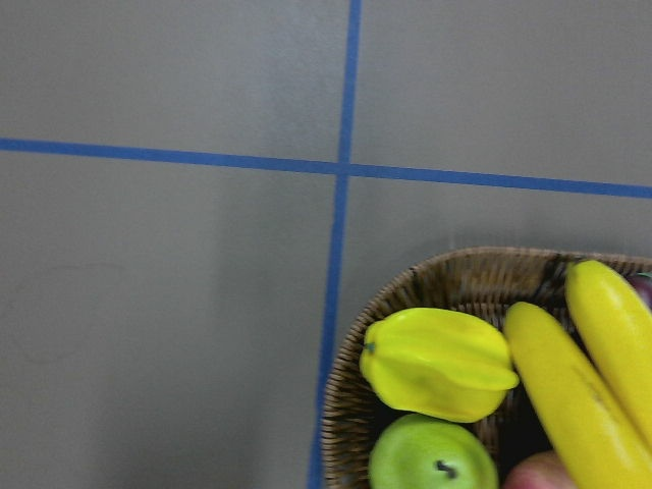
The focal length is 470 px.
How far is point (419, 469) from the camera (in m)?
0.260
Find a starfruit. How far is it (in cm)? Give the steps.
Location: (435, 362)
Opposite edges: (363, 346), (518, 380)
Apparent size = √((518 - 363)² + (380 - 346)²) = 159 px
Actual size ≈ 9.5 cm
Distance from the camera = focal length · actual size / apparent size = 470 · 9.5 / 159 = 28.1 cm
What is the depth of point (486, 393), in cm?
27.5
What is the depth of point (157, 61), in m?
0.384
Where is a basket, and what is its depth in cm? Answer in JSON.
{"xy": [476, 280], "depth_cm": 33.6}
